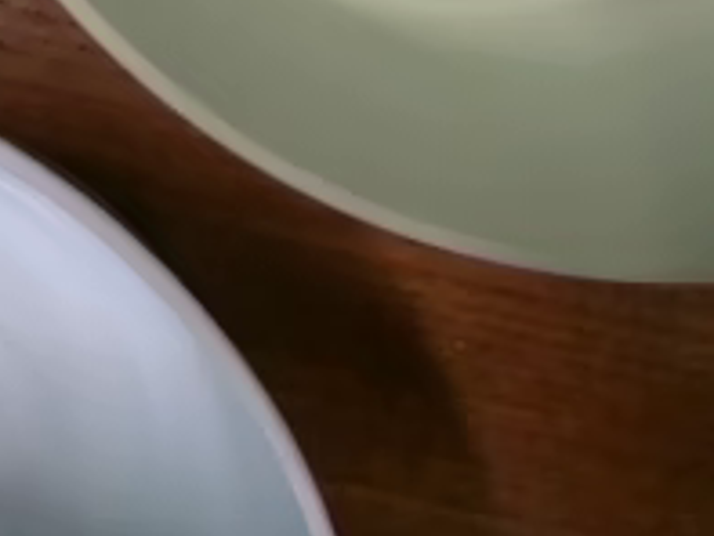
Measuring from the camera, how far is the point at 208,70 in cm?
9.0

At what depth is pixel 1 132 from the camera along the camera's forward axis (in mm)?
131

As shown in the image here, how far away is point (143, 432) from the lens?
0.464ft

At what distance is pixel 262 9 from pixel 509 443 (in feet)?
0.20

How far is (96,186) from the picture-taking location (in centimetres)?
13.4

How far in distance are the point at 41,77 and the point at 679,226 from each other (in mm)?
72

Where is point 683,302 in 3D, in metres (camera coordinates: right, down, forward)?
(0.038, 0.004, 0.143)

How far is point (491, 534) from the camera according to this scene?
5.90 inches

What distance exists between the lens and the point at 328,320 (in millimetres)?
140

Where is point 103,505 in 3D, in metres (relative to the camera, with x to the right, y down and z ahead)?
(-0.032, 0.029, 0.144)

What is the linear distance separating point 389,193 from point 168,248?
5.2 centimetres

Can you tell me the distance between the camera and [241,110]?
0.09 meters

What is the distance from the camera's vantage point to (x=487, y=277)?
0.14m

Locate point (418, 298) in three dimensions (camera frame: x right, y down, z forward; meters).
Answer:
(0.007, 0.004, 0.140)

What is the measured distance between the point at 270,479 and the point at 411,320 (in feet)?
0.15

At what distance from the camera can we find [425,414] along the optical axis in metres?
0.14

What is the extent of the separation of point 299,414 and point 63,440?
0.03 metres
